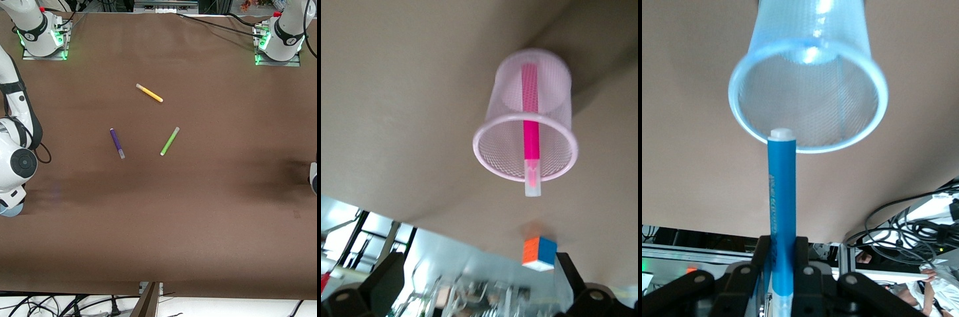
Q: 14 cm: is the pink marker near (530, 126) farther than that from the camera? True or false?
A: True
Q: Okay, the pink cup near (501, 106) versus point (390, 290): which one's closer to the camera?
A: Point (390, 290)
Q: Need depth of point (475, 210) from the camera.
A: 54.4 cm
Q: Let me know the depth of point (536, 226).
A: 55.8 cm
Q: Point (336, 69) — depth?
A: 30.3 cm
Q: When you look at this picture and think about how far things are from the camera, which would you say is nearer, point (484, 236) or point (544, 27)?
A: Point (544, 27)
